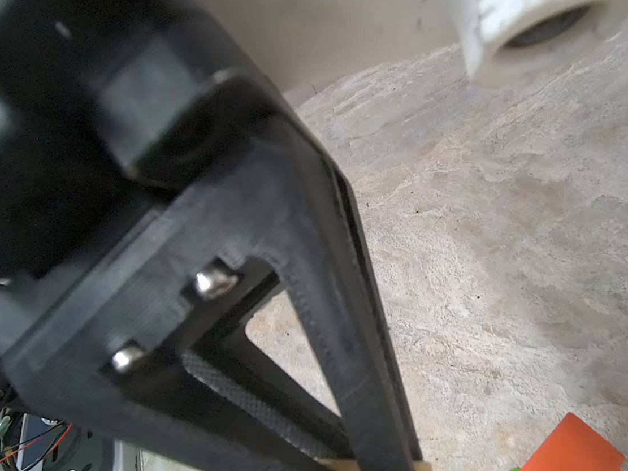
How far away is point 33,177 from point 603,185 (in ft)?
1.22

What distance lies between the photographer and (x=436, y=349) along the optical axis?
0.925ft

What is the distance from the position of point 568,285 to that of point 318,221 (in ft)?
0.92

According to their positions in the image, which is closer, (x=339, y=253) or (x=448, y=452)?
(x=339, y=253)

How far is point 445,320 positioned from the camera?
0.29 meters

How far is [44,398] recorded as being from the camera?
2.93 inches

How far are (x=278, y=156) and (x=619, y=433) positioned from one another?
0.867 ft

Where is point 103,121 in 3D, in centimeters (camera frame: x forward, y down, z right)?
(5.6, -1.3, -2.6)

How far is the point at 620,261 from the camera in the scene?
25.3 centimetres

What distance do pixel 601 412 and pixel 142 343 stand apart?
0.872 ft

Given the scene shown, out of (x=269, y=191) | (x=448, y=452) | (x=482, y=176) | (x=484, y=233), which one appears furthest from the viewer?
(x=482, y=176)

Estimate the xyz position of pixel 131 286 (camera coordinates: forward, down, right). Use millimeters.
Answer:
(69, 9, -30)

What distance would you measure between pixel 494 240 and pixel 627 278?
0.10 m

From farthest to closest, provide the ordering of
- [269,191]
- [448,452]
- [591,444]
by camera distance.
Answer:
[448,452] > [591,444] > [269,191]

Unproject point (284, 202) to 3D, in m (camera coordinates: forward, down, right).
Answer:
(0.063, -0.005, -0.004)

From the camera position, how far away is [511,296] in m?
0.28

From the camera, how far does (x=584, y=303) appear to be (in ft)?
0.82

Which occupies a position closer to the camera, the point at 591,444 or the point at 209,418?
the point at 209,418

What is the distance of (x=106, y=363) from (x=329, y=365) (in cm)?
4.0

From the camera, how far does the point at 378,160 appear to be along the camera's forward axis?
446mm

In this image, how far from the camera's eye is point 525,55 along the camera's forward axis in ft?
0.26

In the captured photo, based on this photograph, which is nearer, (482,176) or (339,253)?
(339,253)

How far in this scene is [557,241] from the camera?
0.942ft
